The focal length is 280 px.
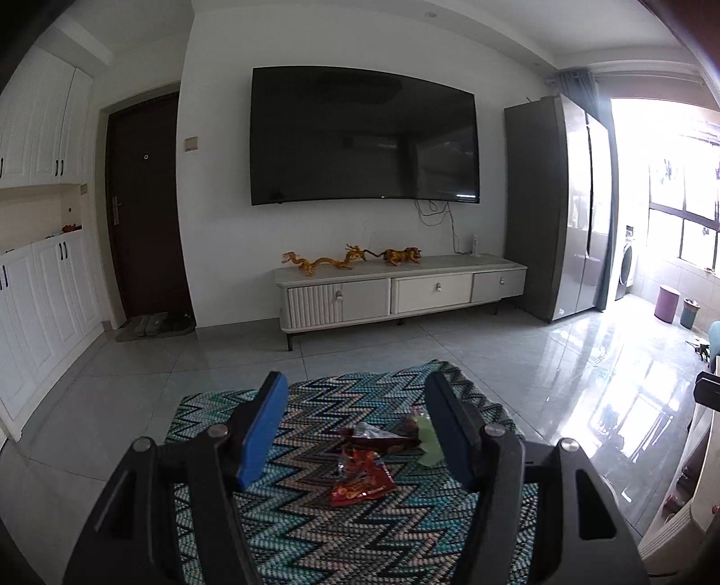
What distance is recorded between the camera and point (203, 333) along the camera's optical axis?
1636 mm

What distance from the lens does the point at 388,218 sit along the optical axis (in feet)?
5.674

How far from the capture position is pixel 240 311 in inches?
65.43

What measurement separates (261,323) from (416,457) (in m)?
1.561

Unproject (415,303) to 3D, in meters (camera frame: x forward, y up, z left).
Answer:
(1.686, -0.001, -0.367)

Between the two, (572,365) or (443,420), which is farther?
(572,365)

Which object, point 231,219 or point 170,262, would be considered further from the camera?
point 170,262

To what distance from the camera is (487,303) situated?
2112mm

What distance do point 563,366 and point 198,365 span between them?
2.089 metres

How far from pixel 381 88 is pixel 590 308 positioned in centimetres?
259.0

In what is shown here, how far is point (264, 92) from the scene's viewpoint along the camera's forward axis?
1184 millimetres

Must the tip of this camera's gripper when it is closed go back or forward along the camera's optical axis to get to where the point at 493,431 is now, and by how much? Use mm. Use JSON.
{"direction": "back", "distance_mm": 58}

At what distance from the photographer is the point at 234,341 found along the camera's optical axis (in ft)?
5.292

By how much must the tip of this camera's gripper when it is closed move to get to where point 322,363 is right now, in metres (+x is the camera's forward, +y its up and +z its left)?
(1.285, -0.281, 0.174)

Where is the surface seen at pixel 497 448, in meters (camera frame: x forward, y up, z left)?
(0.065, -0.043, -0.042)

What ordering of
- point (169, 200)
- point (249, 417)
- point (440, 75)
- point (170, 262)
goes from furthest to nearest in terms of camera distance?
point (170, 262), point (169, 200), point (440, 75), point (249, 417)

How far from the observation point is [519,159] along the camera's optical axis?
1708 mm

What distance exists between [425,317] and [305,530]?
177.6 cm

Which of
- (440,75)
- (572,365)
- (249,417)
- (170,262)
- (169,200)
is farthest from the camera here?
(170,262)

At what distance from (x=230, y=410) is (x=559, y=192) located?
2.166 meters

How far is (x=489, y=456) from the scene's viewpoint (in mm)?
66

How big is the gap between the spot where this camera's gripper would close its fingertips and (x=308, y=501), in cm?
27.5

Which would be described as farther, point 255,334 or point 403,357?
point 255,334

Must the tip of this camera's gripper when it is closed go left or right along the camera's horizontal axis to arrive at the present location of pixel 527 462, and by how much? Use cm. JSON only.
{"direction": "right", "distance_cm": 5.2}

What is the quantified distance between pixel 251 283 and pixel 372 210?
886 millimetres

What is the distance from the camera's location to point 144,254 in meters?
1.814

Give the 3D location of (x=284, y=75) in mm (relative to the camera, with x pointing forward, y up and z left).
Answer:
(1175, 1334, 421)
